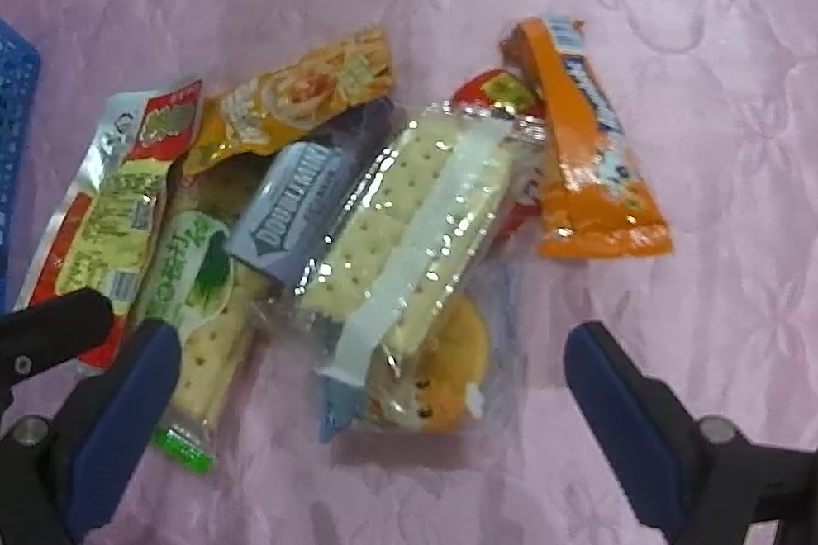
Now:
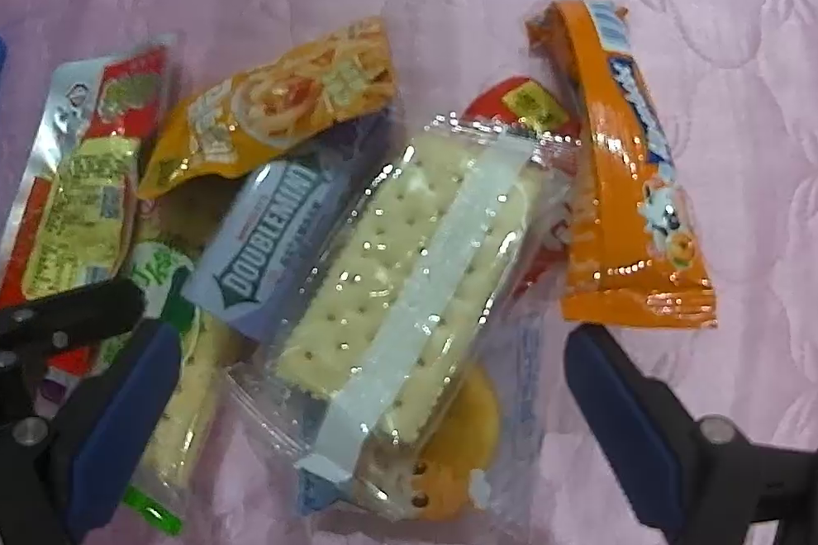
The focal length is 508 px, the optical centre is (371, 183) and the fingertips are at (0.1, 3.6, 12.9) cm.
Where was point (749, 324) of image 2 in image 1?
[703, 266]
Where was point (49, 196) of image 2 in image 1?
[89, 208]
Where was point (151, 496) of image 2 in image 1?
[184, 437]
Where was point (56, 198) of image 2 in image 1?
[95, 211]
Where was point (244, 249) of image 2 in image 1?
[274, 210]
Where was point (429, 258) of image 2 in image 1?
[425, 210]
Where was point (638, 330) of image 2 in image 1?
[603, 269]
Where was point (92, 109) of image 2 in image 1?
[135, 135]
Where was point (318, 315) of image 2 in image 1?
[335, 258]
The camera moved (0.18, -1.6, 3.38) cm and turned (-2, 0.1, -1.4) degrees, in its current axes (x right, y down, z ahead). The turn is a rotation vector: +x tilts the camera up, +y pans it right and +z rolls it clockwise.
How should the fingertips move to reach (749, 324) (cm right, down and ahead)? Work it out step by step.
Match in image 1: (703, 266)
Lens distortion: too large to triangulate
Depth by eye ≈ 11.7 cm
Right of the camera ≈ 11.4 cm
Down from the camera ≈ 4.3 cm
From the fingertips = (right, down, depth) − fingertips = (11.4, 4.3, 11.7) − (0.1, 3.6, 12.9) = (11.3, 0.7, -1.2) cm
Between the fingers? no
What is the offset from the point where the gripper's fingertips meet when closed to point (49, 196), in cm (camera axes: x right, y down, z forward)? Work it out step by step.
Match in image 1: (89, 208)
Lens distortion: too large to triangulate
Depth by eye ≈ 18.1 cm
Right of the camera ≈ -13.4 cm
Down from the camera ≈ 0.5 cm
From the fingertips = (right, down, depth) − fingertips = (-13.4, 0.5, 18.1) − (0.1, 3.6, 12.9) = (-13.5, -3.1, 5.2) cm
Between the fingers? no
